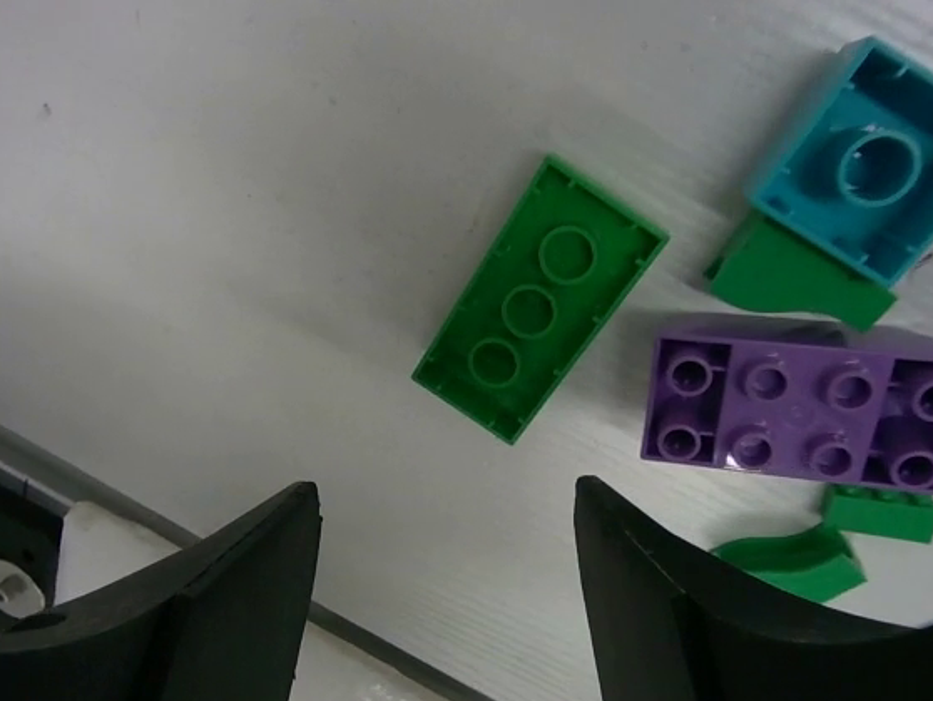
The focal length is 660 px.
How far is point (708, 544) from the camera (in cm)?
18.2
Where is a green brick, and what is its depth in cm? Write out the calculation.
Pixel: (569, 255)
Edges: (461, 412), (608, 196)
Apparent size = √((608 − 461)² + (412 − 196)²) = 261 px
Actual size ≈ 6.2 cm
Distance = focal length × actual size / apparent size = 660 × 6.2 / 261 = 15.7 cm
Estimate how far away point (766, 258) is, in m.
0.133
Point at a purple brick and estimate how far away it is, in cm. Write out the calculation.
Pixel: (780, 397)
Edges: (803, 476), (822, 324)
Apparent size = √((822 − 803)² + (476 − 324)²) = 153 px
Actual size ≈ 3.4 cm
Distance = focal length × actual size / apparent size = 660 × 3.4 / 153 = 14.7 cm
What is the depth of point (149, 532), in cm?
23.9
